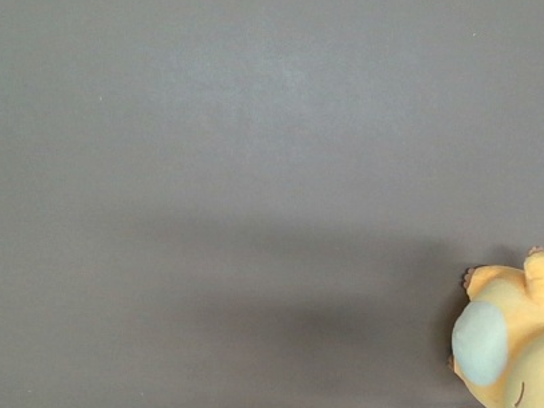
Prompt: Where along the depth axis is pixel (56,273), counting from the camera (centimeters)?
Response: ~58.3 centimeters.

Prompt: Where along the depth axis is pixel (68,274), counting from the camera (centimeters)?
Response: ~58.3 centimeters.

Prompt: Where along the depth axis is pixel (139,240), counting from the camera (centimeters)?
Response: ~57.6 centimeters.

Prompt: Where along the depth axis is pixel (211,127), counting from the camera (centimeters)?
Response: ~55.7 centimeters.

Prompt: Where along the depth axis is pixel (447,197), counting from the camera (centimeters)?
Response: ~56.0 centimeters.

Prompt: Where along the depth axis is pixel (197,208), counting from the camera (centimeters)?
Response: ~57.0 centimeters.

